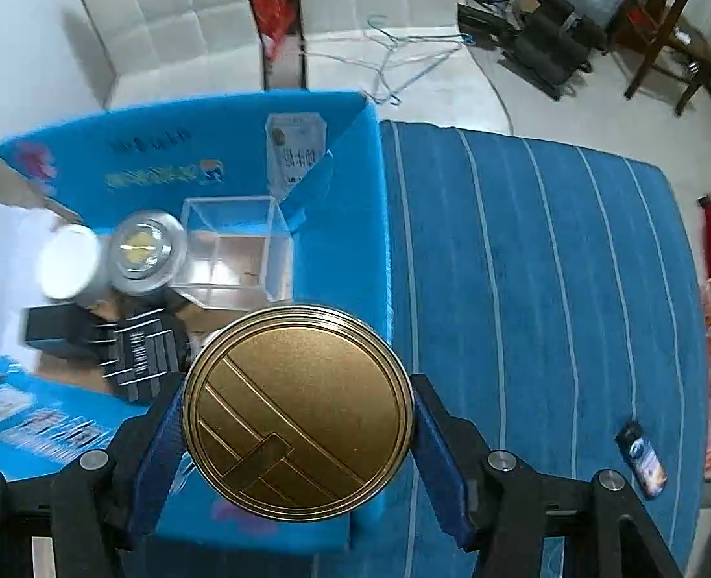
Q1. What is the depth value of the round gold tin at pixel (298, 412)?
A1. 9 cm

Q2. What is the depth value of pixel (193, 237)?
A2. 27 cm

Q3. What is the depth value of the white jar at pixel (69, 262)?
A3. 26 cm

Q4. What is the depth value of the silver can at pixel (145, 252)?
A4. 25 cm

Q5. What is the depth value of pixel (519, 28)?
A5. 133 cm

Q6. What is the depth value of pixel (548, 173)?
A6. 34 cm

